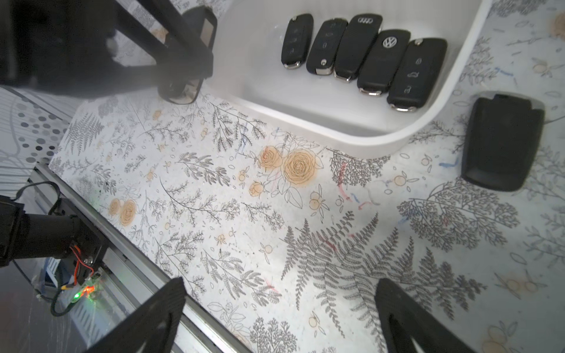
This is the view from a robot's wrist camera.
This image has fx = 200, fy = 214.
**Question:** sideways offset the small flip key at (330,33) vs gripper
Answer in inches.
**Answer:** 2.2 in to the right, roughly.

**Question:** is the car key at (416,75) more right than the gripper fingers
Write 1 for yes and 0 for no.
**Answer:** 1

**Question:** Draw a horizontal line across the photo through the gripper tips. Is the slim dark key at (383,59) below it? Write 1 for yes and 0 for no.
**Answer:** 0.

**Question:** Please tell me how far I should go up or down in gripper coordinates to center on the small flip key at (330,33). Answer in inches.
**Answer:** It's 4.9 in up.

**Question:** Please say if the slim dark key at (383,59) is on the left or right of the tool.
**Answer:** Hmm, right.

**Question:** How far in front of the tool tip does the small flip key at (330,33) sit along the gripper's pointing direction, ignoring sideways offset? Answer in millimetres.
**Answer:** 207 mm.

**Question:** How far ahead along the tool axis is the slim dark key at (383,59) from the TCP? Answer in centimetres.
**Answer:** 15.9 cm.

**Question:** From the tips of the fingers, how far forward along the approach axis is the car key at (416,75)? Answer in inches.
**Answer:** Roughly 5.3 in ahead of the tips.

